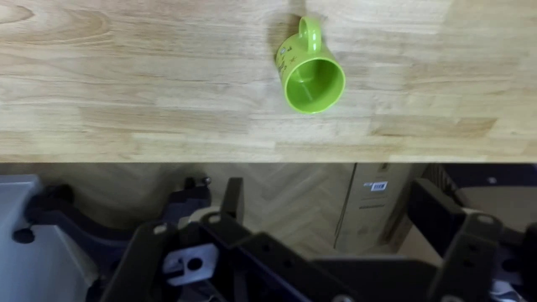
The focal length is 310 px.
> how long the cup seen at [308, 79] is?
Around 12.1 centimetres.
> Find the depth of the cup seen at [308, 79].
Around 50.6 centimetres.
> 16 centimetres of clearance, enough for the cup seen at [308, 79]?
Yes.
